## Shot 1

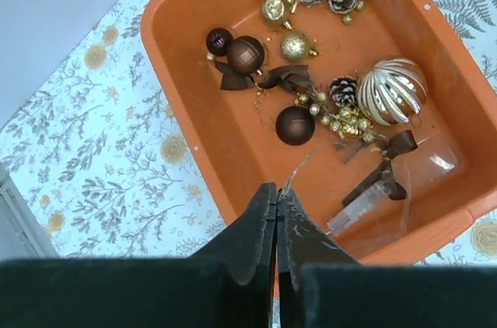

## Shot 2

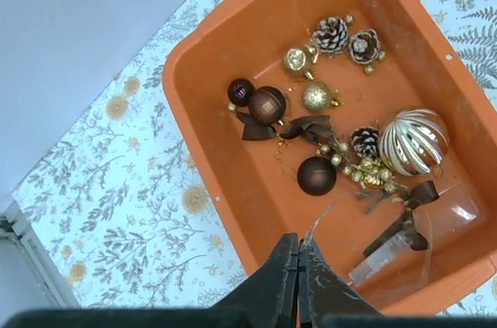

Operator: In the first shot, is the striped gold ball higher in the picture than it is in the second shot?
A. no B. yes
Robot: B
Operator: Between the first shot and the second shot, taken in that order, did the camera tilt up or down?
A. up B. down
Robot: A
